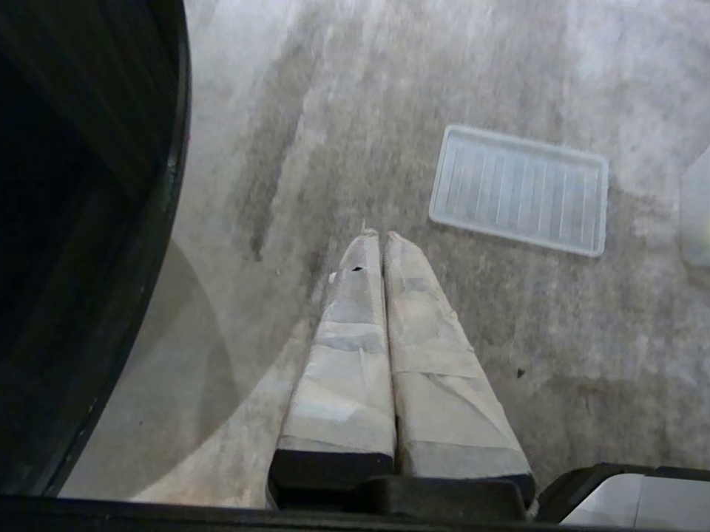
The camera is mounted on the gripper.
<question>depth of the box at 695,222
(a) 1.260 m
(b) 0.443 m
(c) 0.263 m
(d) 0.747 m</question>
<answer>(d) 0.747 m</answer>
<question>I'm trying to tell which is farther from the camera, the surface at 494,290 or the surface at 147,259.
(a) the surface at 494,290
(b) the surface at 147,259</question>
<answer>(a) the surface at 494,290</answer>
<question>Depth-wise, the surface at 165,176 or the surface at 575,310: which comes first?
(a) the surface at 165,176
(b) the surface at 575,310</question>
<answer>(a) the surface at 165,176</answer>
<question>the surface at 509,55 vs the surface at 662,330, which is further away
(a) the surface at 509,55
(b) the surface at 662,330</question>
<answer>(a) the surface at 509,55</answer>
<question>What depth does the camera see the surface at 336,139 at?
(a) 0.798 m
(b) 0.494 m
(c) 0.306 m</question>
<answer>(a) 0.798 m</answer>
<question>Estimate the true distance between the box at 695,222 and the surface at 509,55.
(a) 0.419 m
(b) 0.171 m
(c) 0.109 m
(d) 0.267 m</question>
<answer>(a) 0.419 m</answer>
